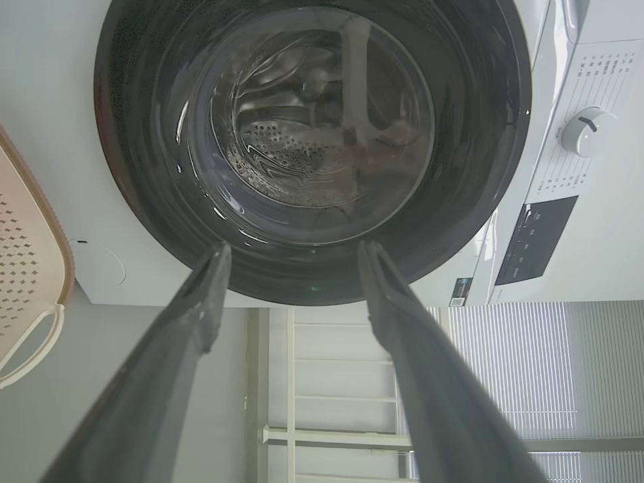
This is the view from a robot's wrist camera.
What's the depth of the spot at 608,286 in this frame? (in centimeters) Around 61.1 cm
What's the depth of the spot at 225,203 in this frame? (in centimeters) Around 48.2 cm
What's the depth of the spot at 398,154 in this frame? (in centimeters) Around 43.7 cm
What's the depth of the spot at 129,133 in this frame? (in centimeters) Around 38.6 cm
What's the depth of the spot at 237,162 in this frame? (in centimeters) Around 47.9 cm
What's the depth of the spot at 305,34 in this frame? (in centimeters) Around 36.7 cm
